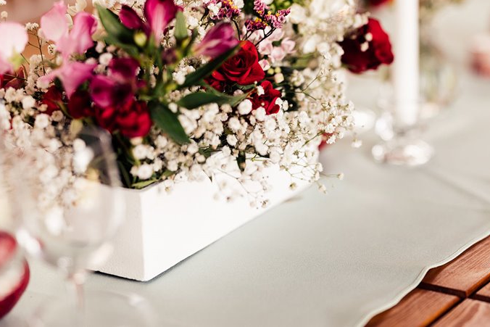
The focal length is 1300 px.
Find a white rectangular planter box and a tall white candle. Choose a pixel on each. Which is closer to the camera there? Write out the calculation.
White rectangular planter box: at (181, 224), depth ≈ 101.3 cm
Tall white candle: at (407, 1), depth ≈ 118.5 cm
Comparison: 101.3 < 118.5
Closer: white rectangular planter box
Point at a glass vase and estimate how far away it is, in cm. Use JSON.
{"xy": [435, 74], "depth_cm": 135.1}
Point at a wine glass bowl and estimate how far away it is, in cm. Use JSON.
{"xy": [72, 204], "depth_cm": 84.9}
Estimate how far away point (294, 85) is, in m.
1.084
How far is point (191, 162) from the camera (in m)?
0.974
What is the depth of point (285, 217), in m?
1.101
